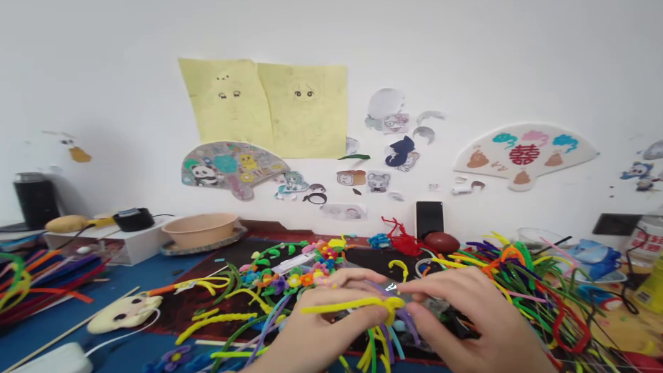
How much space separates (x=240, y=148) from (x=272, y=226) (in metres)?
0.330

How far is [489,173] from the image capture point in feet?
1.798

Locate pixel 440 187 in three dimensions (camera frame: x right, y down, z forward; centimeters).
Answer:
(30.4, 0.6, 59.2)

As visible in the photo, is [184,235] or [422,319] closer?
[422,319]

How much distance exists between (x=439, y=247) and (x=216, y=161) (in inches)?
26.72

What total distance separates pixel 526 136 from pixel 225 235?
860 mm

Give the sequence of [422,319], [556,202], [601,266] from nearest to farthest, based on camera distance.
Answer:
[422,319]
[601,266]
[556,202]

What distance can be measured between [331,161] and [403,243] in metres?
0.341

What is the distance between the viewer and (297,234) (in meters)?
0.734

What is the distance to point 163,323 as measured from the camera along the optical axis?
420 millimetres

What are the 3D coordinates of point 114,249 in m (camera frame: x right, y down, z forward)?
(-0.568, 0.220, 0.682)

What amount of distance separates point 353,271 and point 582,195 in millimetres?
728

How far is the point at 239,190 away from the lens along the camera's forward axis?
2.367ft

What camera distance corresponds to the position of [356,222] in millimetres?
689

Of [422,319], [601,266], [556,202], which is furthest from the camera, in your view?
[556,202]

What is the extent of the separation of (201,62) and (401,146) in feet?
1.830

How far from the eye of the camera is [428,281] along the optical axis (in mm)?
171

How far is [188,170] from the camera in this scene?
28.88 inches

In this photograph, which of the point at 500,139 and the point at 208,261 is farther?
the point at 208,261

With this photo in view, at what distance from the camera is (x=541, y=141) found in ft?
1.623

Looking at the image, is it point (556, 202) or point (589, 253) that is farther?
point (556, 202)

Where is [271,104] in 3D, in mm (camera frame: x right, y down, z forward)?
(-147, -274, 591)

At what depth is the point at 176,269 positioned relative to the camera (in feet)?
1.892
